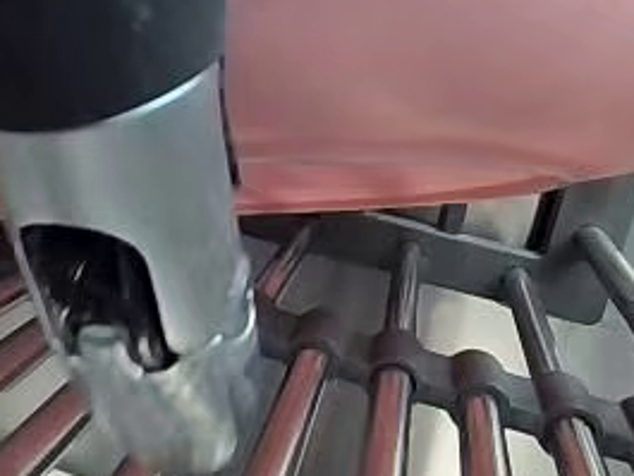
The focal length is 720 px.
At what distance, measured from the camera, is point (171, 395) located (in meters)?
0.07

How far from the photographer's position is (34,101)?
0.166ft

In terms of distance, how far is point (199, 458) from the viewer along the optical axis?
3.27 inches

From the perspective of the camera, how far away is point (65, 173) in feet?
0.18

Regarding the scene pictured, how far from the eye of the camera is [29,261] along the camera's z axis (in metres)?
0.06

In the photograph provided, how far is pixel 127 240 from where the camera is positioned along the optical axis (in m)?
0.06

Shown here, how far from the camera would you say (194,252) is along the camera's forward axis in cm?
6.8

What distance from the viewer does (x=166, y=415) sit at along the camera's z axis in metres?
0.08

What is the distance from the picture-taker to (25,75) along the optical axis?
4.9cm
